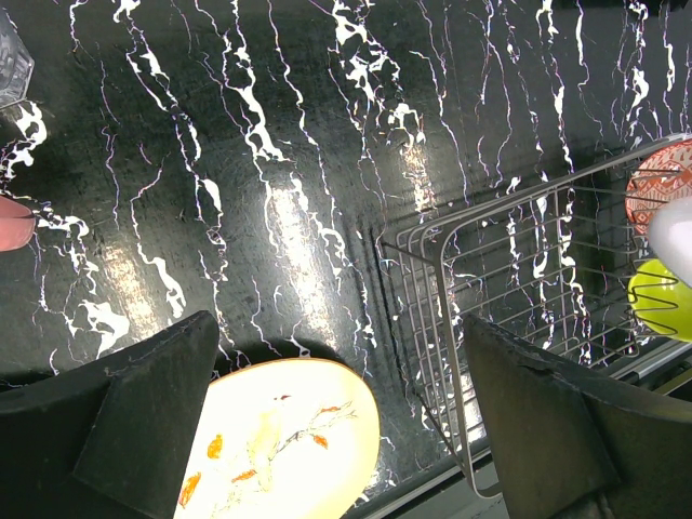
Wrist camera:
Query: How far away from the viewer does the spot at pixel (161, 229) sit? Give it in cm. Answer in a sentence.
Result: From where the picture was taken, the spot at pixel (161, 229) is about 32.8 cm away.
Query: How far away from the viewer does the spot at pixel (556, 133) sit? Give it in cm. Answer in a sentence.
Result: From where the picture was taken, the spot at pixel (556, 133) is about 45.4 cm away.
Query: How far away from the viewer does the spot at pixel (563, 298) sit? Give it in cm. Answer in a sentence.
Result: From where the picture was taken, the spot at pixel (563, 298) is about 51.1 cm away.
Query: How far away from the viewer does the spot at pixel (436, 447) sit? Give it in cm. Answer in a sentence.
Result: From where the picture was taken, the spot at pixel (436, 447) is about 48.4 cm away.
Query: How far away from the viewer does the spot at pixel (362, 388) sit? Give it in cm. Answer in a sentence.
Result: From where the picture was taken, the spot at pixel (362, 388) is about 39.8 cm away.
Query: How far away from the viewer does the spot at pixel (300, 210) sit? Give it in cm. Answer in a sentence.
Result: From where the picture was taken, the spot at pixel (300, 210) is about 36.6 cm away.
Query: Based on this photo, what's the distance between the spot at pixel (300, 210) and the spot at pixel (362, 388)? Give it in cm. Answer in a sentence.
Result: From the spot at pixel (300, 210) to the spot at pixel (362, 388) it is 17.6 cm.
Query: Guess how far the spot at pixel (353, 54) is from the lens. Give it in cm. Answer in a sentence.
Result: The spot at pixel (353, 54) sits 35.5 cm from the camera.
